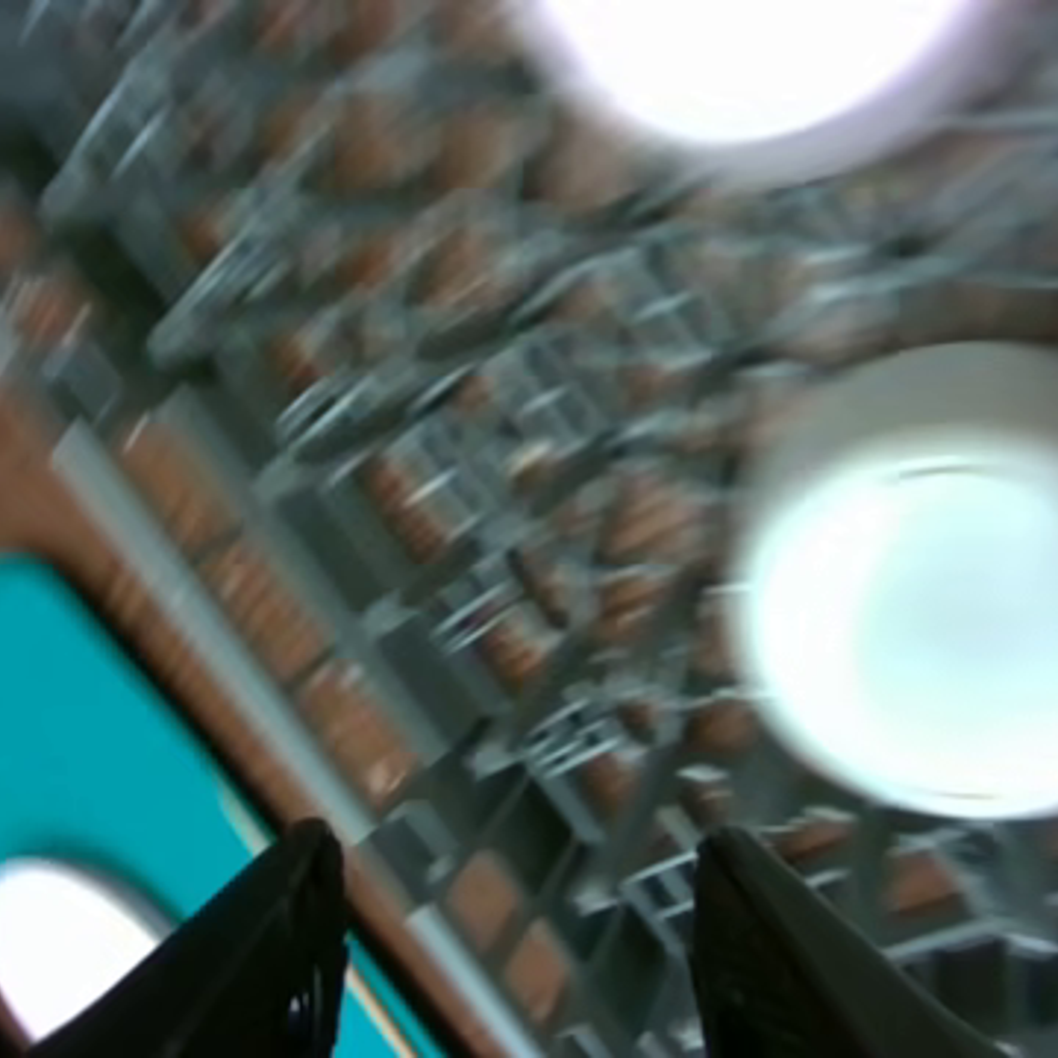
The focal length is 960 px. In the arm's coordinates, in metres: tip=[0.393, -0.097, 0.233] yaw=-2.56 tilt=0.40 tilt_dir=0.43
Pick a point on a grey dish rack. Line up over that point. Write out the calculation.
Grey dish rack: pixel (260, 224)
Where the gripper would land: (780, 442)
Offset right in the image: about -0.202 m
Offset up in the image: about 0.043 m
Image right, in the arm's axes = (cos(yaw), sin(yaw)) = (cos(-2.56), sin(-2.56)) = (-0.836, -0.549)
Image up, in the arm's axes = (-sin(yaw), cos(yaw)) = (0.549, -0.836)
Move = offset right * image right + offset up * image up = -0.202 * (-0.836, -0.549) + 0.043 * (0.549, -0.836) = (0.192, 0.075) m
Goal = tip + move = (0.393, -0.097) + (0.192, 0.075) = (0.585, -0.022) m
Length of the move = sqrt(0.192^2 + 0.075^2) = 0.206 m
Lined up to begin with (within 0.02 m)? 0.206 >= 0.02, so no
